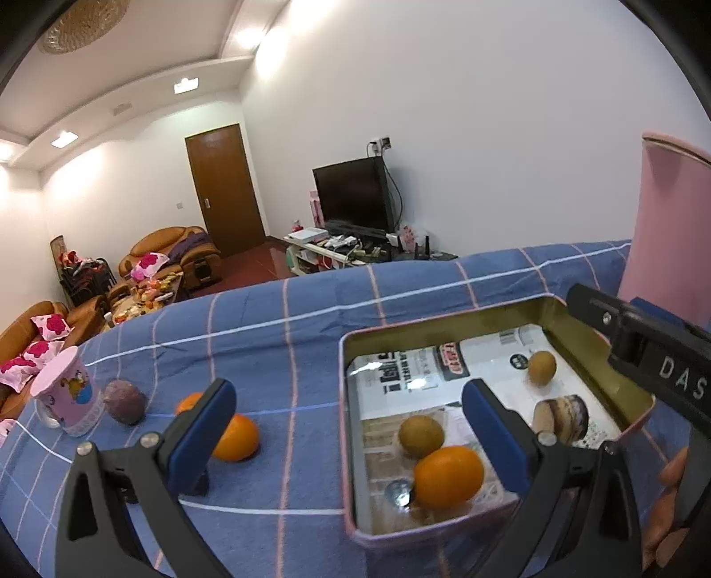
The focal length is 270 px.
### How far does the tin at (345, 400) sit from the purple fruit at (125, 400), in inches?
9.1 inches

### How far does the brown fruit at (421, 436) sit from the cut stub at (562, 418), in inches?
3.6 inches

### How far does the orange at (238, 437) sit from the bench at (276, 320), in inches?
4.9 inches

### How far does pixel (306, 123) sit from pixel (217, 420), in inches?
101.8 inches

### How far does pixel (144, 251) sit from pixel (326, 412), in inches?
154.6 inches

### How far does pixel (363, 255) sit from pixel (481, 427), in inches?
56.3 inches

